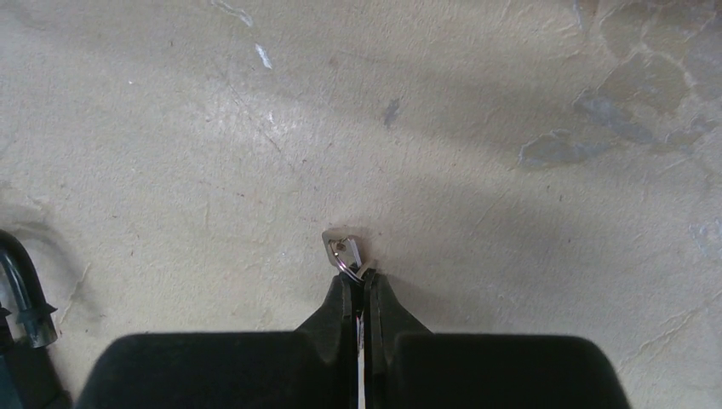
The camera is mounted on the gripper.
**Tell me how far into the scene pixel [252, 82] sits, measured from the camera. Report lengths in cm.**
Roughly 14.3 centimetres

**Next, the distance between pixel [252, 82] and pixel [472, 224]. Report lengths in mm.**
Roughly 103 millimetres

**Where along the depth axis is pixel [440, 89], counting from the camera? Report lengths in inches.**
Roughly 5.5 inches

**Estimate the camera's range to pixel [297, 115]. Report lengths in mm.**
Roughly 144 millimetres

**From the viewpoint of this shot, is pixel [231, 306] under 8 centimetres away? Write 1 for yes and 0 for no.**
0

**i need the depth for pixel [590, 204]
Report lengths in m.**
Roughly 0.145 metres

